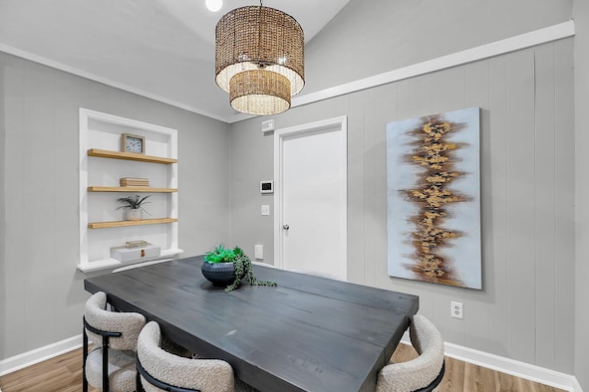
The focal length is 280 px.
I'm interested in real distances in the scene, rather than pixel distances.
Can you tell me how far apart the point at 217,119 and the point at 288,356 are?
11.0 feet

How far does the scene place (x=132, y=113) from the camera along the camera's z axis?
282cm

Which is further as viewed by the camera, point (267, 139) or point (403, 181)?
point (267, 139)

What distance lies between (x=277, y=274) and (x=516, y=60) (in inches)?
89.5

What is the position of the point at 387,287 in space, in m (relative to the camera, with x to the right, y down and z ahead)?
(0.83, 0.82, 2.49)

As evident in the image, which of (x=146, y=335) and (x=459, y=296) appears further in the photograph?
(x=459, y=296)

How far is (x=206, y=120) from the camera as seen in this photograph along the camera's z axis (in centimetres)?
357

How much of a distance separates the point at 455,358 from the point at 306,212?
1.82m

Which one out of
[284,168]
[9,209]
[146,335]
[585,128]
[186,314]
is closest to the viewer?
[146,335]

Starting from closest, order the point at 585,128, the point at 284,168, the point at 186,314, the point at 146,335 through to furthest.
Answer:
the point at 146,335, the point at 186,314, the point at 585,128, the point at 284,168

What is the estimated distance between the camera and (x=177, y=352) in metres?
1.41

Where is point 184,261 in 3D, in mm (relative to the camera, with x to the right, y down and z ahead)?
(-895, 533, 2244)

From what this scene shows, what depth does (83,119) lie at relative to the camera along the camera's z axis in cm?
246

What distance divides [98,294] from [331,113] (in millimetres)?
2424

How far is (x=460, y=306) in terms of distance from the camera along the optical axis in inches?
86.0

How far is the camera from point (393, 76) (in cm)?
251

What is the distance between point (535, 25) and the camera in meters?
1.99

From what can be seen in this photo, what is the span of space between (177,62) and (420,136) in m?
2.43

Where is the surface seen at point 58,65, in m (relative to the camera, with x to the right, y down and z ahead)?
(-1.97, -1.09, 2.31)

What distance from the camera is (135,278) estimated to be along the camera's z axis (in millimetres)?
1754

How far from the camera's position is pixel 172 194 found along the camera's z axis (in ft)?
10.4

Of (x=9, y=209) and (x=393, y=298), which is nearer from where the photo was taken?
(x=393, y=298)

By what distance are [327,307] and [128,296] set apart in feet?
3.37
